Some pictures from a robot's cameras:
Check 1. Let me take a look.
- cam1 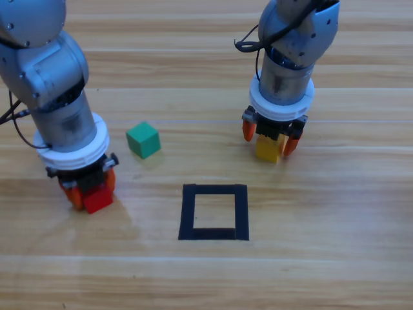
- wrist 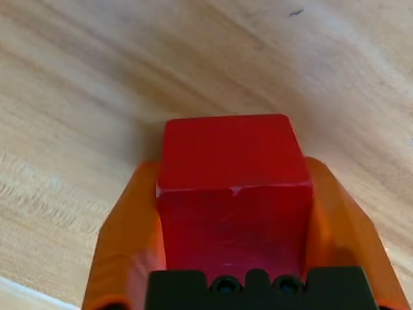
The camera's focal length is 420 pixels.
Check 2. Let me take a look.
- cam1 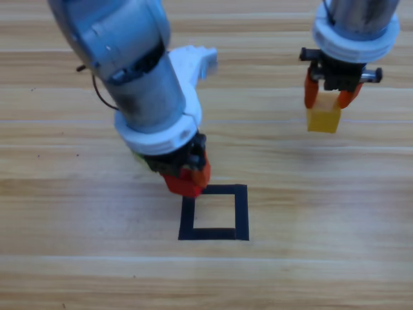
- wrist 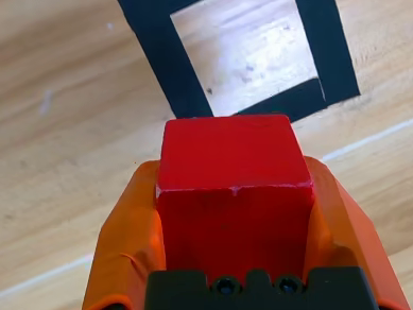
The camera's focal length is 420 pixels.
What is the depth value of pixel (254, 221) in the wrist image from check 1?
Looks like 11.1 cm.
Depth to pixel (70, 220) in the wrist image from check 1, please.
Estimated at 15.9 cm.
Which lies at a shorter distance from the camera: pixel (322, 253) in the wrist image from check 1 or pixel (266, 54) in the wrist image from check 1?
Pixel (322, 253) in the wrist image from check 1 sits closer.
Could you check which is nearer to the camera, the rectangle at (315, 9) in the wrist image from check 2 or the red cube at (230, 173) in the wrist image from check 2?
Closer: the red cube
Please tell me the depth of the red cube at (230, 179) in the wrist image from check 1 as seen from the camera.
10.8 cm, roughly.
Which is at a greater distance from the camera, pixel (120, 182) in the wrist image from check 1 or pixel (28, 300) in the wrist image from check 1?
It would be pixel (28, 300) in the wrist image from check 1.
